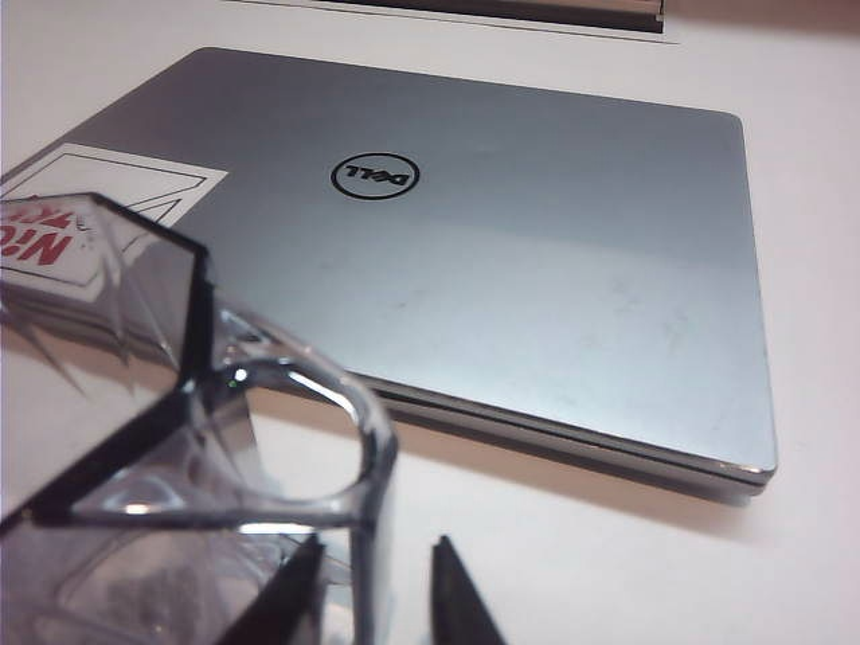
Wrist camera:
Query: how much distance between gripper fingers and the round logo @ (375, 175)
Result: About 20.9 centimeters straight-line.
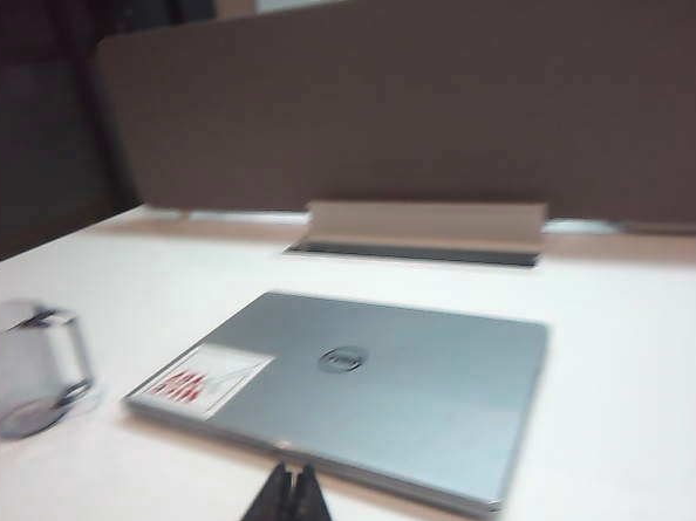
Query: how much distance between gripper fingers and the cup @ (22, 367)
Result: About 43.3 centimeters straight-line.
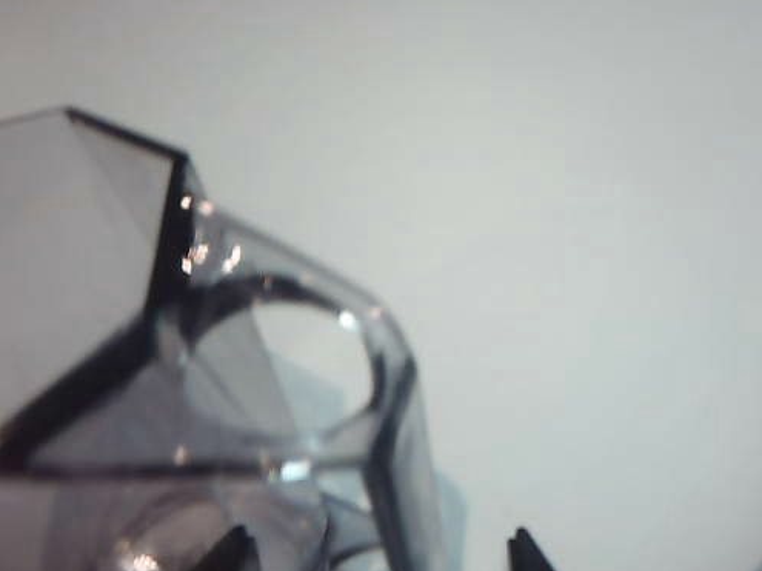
Query: how much distance between gripper fingers and the handle @ (353, 424)
Result: About 9.6 centimeters straight-line.
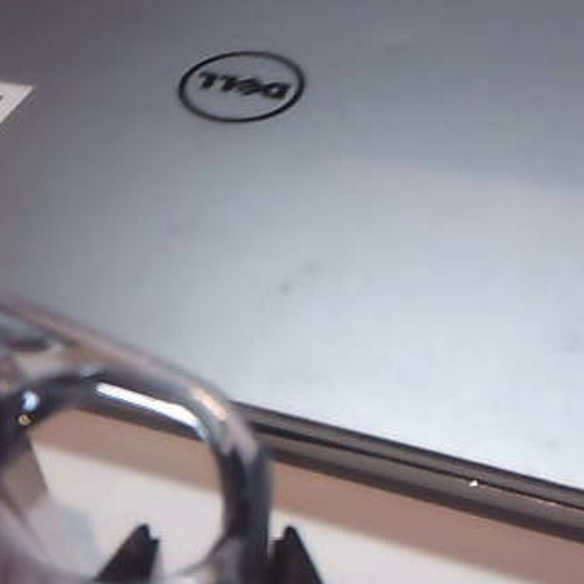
Query: how much distance between gripper fingers and the laptop @ (430, 221)
Result: About 13.1 centimeters straight-line.
